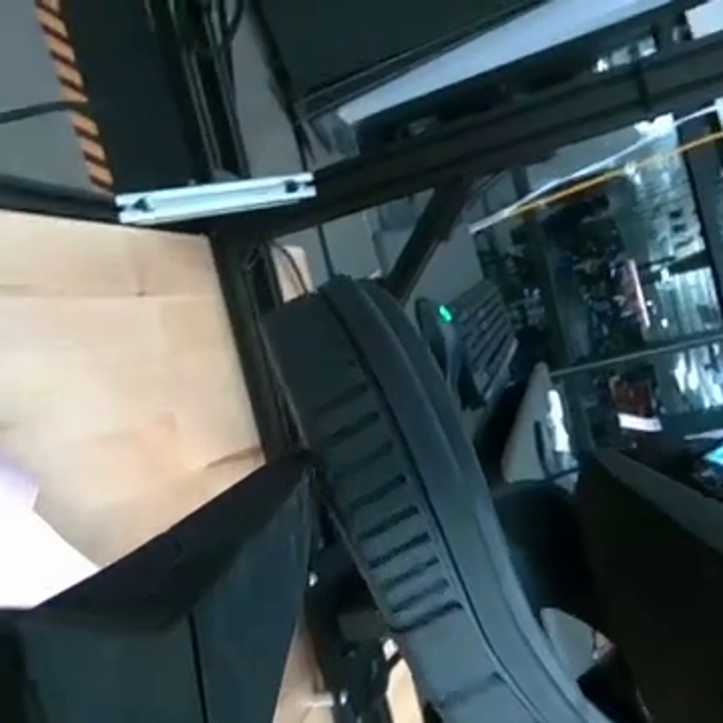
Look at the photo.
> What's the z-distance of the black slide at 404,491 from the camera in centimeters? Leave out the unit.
11
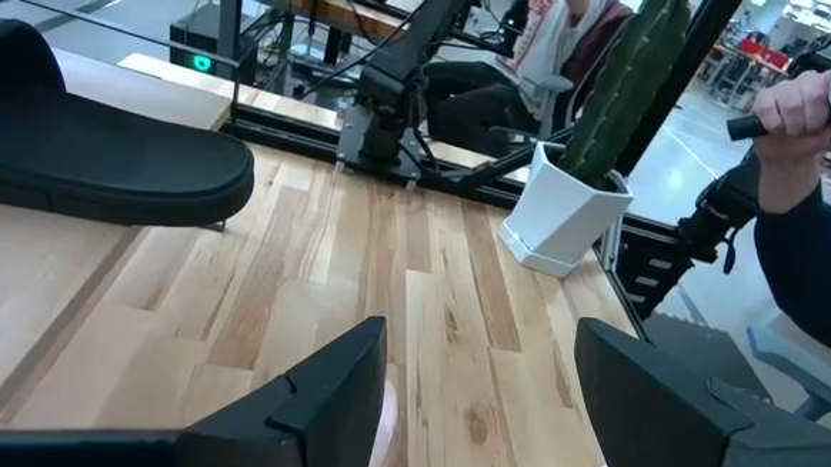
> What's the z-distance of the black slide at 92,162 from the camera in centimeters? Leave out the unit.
25
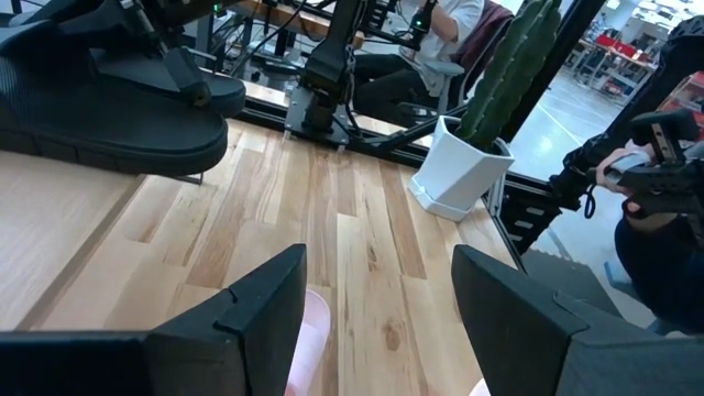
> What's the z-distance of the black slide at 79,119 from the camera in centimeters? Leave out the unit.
26
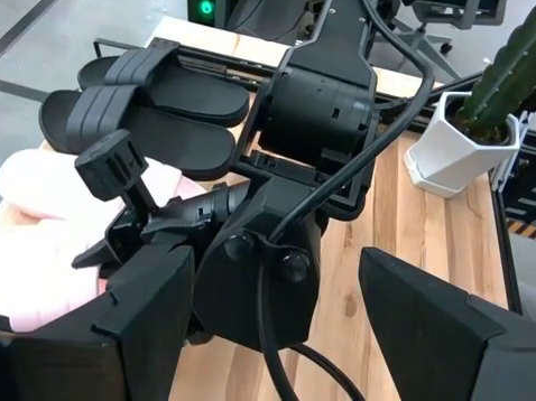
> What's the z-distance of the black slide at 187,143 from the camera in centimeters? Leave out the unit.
46
